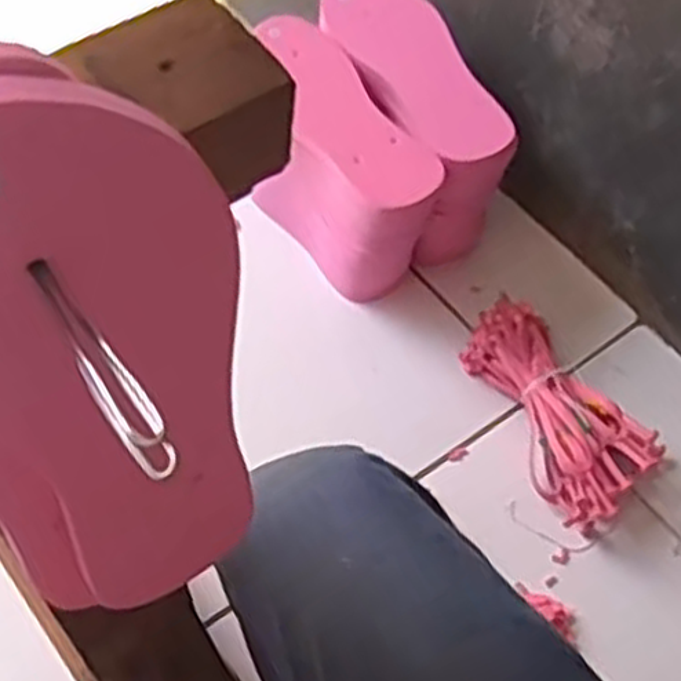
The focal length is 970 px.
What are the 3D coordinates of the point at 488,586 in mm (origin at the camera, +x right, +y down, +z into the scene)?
(73, 121, 476)

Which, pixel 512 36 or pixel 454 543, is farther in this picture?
pixel 512 36

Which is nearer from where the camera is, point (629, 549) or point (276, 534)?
point (276, 534)

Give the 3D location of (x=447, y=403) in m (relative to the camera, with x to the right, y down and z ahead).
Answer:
(0.100, 0.059, 0.911)

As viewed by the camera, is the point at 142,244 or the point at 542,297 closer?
the point at 142,244

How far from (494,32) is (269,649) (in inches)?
25.28

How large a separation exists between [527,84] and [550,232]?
146 millimetres

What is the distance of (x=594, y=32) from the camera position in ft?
2.678

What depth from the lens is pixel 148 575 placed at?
1.251 feet

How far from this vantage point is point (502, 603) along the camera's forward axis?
1.551 ft

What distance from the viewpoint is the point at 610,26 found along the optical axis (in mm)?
802

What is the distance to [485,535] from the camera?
822mm

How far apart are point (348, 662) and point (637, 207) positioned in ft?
1.836

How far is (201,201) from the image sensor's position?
281 millimetres

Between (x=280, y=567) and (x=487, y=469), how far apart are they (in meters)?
0.414

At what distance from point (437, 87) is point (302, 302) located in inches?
9.30

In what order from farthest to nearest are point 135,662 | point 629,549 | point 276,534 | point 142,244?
point 629,549
point 135,662
point 276,534
point 142,244

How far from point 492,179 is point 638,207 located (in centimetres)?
13.1

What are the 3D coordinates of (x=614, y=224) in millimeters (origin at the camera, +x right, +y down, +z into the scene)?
(248, -105, 899)

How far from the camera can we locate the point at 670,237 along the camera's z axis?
0.852m

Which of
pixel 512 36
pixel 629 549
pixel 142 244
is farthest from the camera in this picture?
pixel 512 36

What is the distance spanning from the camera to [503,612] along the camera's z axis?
0.466 m

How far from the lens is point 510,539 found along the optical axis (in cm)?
81.8
